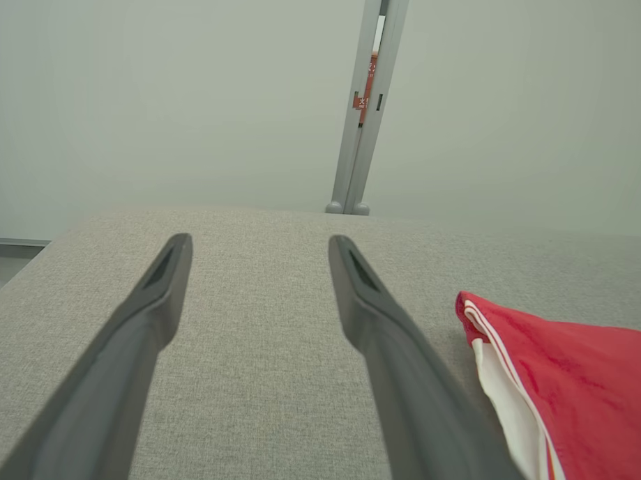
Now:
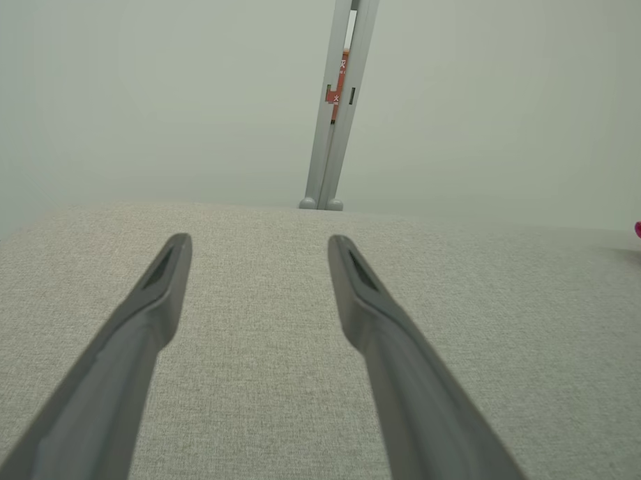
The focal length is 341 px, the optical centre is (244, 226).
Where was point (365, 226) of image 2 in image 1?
[393, 231]
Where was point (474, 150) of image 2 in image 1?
[505, 155]
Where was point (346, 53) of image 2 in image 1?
[374, 56]
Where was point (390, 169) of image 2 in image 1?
[418, 174]
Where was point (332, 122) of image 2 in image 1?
[359, 126]
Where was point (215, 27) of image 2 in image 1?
[247, 38]
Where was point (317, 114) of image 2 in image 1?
[344, 120]
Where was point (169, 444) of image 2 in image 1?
[215, 423]
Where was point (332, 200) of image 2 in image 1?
[358, 205]
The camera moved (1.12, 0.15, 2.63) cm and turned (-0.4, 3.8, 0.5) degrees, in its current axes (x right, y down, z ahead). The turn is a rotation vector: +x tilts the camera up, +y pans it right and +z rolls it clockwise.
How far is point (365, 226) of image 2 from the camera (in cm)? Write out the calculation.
Same point in image 1: (393, 231)
Lens distortion: small
Corrected for the turn = (393, 231) rotated by (0.4, -3.8, -0.5) degrees = (367, 227)
Shift in x = 367 - 365 = 2 px, too small to triangulate
Depth by eye ~ 44.5 cm
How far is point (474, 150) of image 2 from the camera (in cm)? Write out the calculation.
Same point in image 1: (505, 155)
Lens distortion: small
Corrected for the turn = (505, 155) rotated by (0.4, -3.8, -0.5) degrees = (471, 154)
Shift in y = 154 - 150 = 4 px, too small to triangulate
Depth by eye ~ 78.4 cm
